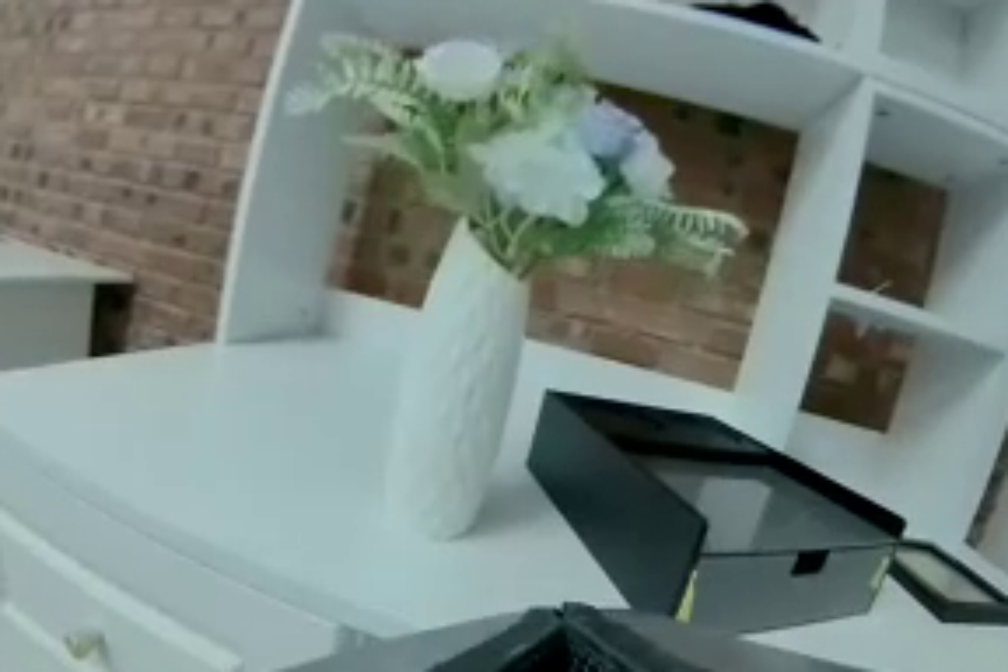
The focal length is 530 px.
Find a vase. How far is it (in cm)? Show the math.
Pixel: (453, 379)
Opposite edges: (418, 530), (492, 257)
Apparent size = √((492 − 418)² + (530 − 257)²) = 283 px
Actual size ≈ 17.4 cm
Depth = focal length × actual size ÷ apparent size = 530 × 17.4 ÷ 283 = 32.6 cm
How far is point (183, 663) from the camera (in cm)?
26.7
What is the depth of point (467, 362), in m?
0.299
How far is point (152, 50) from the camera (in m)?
0.909
